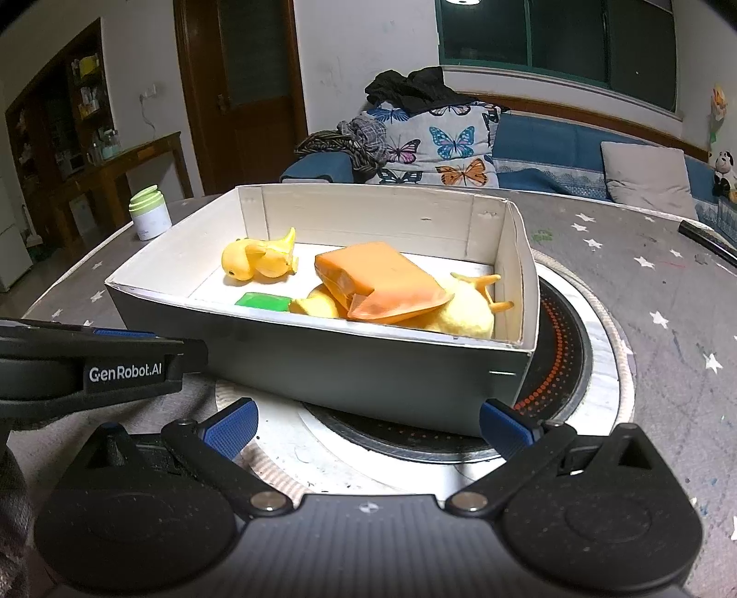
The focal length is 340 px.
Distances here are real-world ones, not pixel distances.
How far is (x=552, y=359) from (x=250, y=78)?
97.83 inches

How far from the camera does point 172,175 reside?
6.884 ft

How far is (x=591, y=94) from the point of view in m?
1.625

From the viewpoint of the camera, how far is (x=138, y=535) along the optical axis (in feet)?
0.125

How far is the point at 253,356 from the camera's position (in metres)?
0.183

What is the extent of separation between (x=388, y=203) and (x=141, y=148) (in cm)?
216.8

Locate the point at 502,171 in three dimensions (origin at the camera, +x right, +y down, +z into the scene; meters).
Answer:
(0.709, -0.773, 1.586)

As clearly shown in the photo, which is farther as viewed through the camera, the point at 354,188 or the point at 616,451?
the point at 354,188

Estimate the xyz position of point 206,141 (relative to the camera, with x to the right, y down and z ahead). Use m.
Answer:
(-1.117, -1.231, 1.957)

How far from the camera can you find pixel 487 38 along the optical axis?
5.669ft

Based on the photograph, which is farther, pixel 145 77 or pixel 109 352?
pixel 145 77

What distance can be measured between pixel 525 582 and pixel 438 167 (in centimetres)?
157.8

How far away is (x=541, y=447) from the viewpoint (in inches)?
2.93

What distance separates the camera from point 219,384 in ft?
0.720

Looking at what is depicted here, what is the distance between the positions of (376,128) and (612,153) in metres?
1.284

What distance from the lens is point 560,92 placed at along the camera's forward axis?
5.536ft

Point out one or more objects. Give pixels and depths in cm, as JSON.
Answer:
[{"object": "round turntable", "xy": [576, 368], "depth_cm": 21.0}]

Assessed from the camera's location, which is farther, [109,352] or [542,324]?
[542,324]
